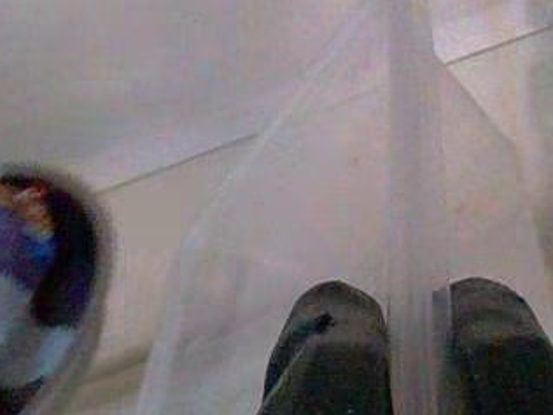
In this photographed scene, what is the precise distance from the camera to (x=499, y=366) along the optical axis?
6.7 cm

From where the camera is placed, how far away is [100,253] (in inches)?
8.47

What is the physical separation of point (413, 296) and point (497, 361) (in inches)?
0.77

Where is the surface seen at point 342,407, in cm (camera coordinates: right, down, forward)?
(0.6, 1.9, 6.4)

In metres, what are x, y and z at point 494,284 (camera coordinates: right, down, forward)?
(0.028, 0.010, 0.088)

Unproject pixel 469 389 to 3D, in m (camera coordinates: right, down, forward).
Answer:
(0.019, 0.018, 0.066)

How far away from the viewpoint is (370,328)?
0.078m

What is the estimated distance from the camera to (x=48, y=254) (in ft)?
0.723

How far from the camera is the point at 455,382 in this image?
2.79 inches

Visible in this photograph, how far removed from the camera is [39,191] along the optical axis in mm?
248

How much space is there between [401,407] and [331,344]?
0.010 metres

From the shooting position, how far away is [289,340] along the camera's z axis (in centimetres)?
8.2

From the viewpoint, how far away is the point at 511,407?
0.062 meters

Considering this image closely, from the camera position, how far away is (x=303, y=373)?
69 mm
